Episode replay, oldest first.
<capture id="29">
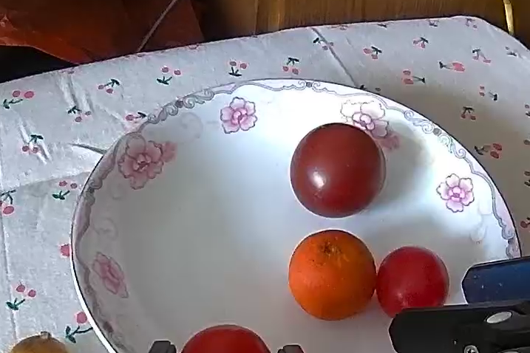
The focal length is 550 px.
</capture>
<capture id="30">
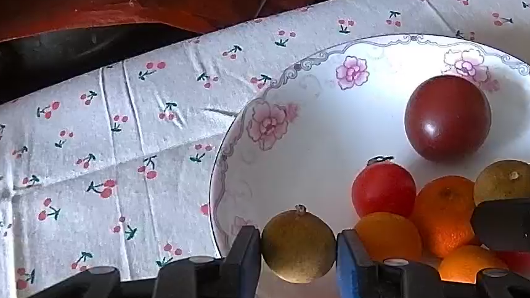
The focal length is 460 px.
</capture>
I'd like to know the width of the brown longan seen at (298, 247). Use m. roughly 0.027 metres
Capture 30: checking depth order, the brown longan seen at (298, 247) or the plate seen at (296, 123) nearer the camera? the brown longan
